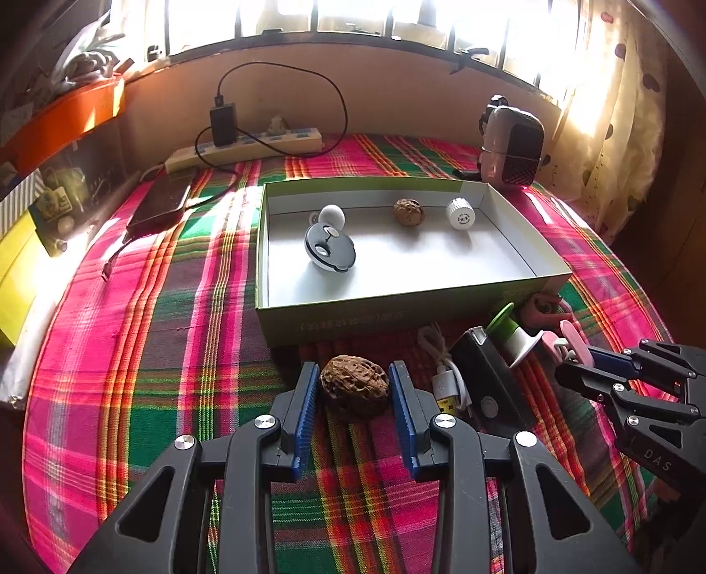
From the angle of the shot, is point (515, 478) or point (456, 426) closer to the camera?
point (515, 478)

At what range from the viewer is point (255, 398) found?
13.4cm

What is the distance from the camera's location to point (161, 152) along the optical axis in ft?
1.243

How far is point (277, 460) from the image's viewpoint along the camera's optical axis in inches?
2.62

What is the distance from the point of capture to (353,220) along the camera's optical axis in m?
0.242

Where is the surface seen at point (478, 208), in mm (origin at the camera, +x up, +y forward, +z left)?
(108, 285, -148)

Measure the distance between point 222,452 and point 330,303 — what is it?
8.5 cm

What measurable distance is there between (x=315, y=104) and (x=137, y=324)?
0.470 metres

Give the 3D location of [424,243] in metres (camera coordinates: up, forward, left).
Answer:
(0.050, 0.230, -0.062)

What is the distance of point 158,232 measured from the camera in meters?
0.224

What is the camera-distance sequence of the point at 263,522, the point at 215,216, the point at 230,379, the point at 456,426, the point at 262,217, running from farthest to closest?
the point at 215,216 → the point at 262,217 → the point at 230,379 → the point at 456,426 → the point at 263,522

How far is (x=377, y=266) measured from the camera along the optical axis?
0.206 meters

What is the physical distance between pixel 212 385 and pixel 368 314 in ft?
0.321

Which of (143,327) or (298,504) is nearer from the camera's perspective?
(298,504)

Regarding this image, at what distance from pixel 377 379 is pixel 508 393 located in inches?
2.76

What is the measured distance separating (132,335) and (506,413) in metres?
0.242

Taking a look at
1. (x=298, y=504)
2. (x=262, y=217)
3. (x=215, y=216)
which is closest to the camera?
(x=298, y=504)

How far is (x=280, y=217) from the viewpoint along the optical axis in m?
0.239

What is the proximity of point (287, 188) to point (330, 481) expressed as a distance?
8.85 inches

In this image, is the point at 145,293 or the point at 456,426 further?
the point at 145,293

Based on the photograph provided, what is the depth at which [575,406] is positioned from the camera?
13.3cm

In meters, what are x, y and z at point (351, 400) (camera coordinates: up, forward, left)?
(-0.040, 0.102, 0.001)

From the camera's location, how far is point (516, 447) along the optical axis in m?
0.061
